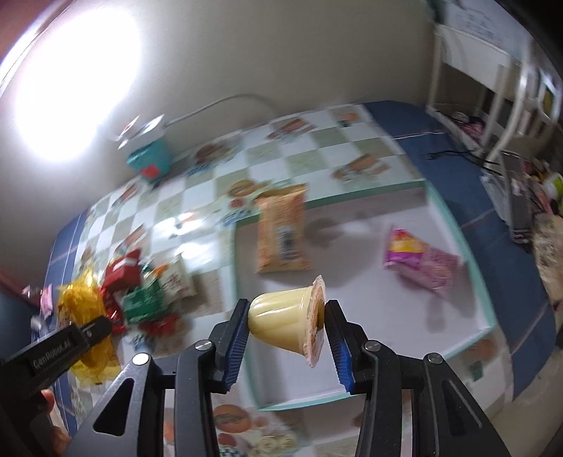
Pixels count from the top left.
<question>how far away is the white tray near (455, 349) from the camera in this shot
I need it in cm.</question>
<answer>17.7 cm</answer>
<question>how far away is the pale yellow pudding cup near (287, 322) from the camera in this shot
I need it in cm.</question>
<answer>9.7 cm</answer>
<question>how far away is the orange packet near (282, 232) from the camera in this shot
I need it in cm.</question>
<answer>23.5 cm</answer>
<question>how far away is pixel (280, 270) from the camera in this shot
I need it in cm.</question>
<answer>25.0 cm</answer>
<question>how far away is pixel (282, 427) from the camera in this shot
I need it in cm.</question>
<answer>17.7 cm</answer>
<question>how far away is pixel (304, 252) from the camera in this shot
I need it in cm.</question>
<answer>27.0 cm</answer>
